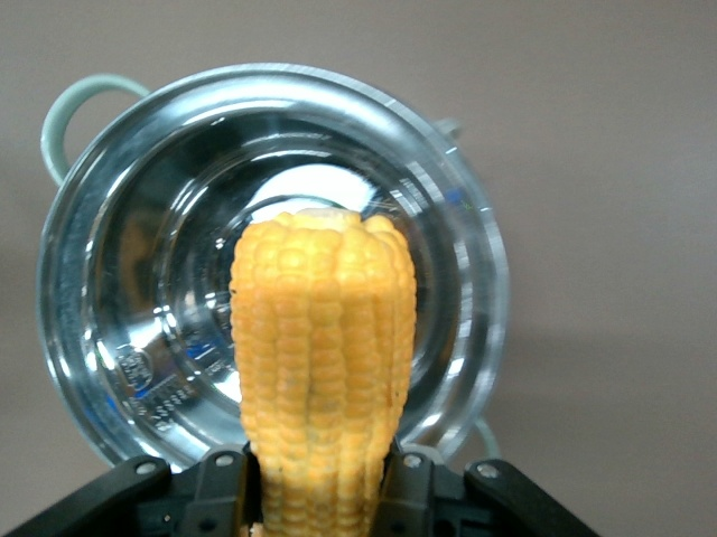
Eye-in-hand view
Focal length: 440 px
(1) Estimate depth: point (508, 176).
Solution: about 336 mm
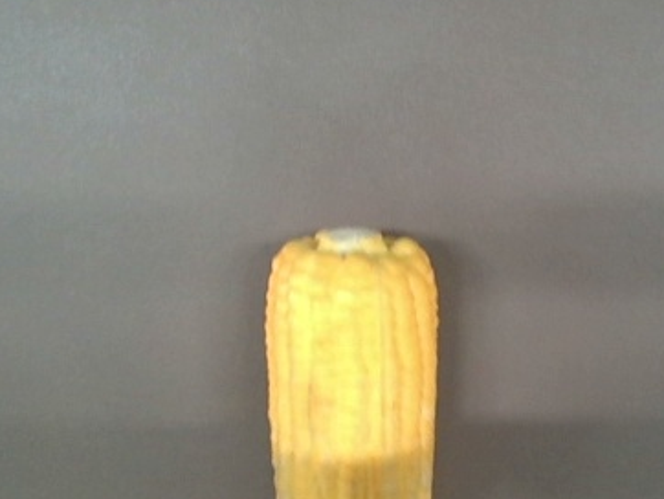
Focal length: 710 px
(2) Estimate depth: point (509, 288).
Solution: about 228 mm
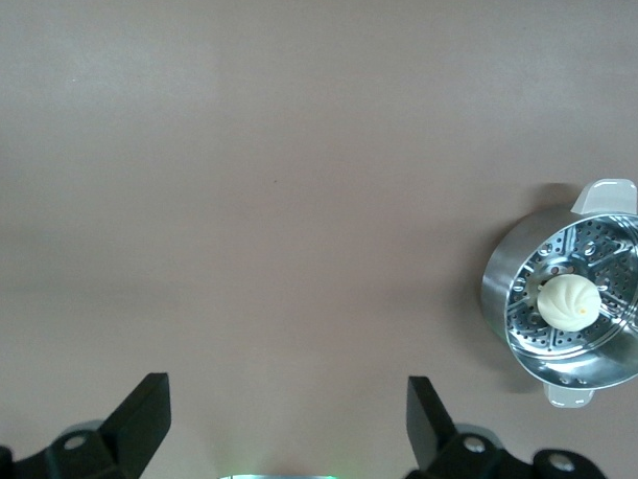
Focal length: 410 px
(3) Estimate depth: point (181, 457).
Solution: about 640 mm
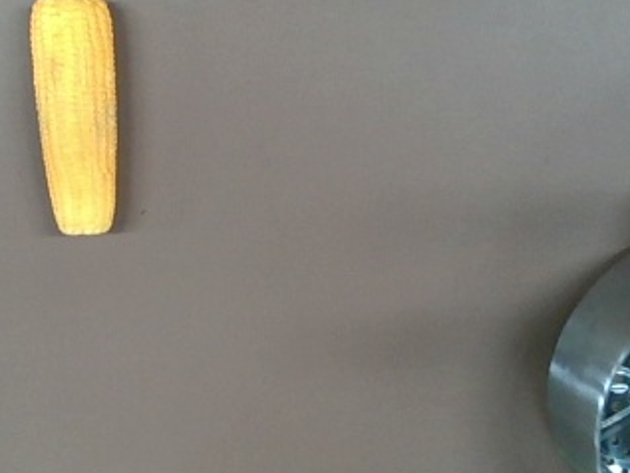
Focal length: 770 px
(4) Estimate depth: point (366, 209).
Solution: about 549 mm
